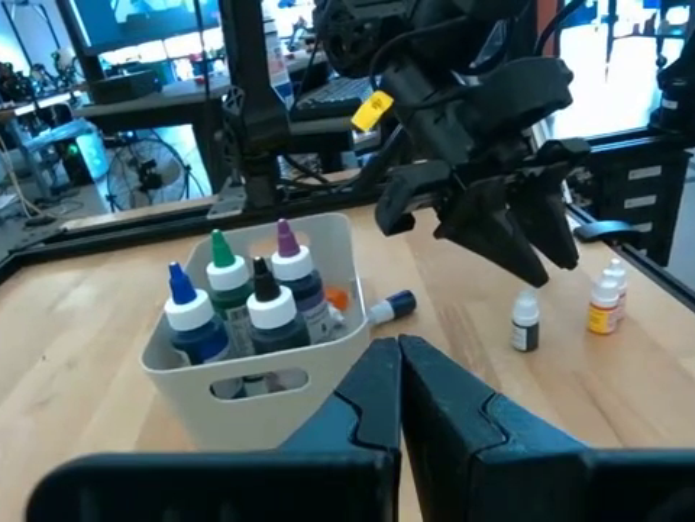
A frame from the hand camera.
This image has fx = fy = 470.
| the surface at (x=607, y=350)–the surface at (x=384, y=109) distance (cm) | 24.0 |
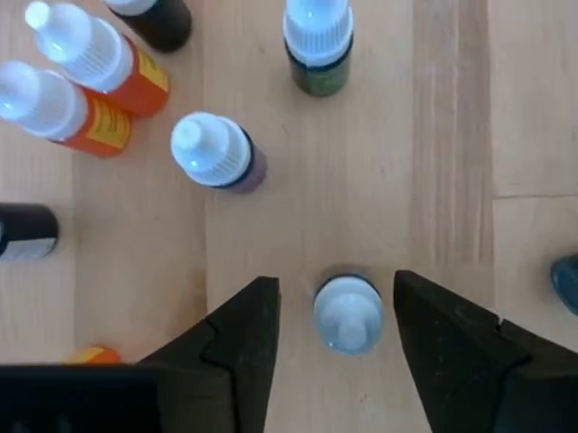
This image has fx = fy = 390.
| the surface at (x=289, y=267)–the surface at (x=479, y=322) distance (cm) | 6.4 |
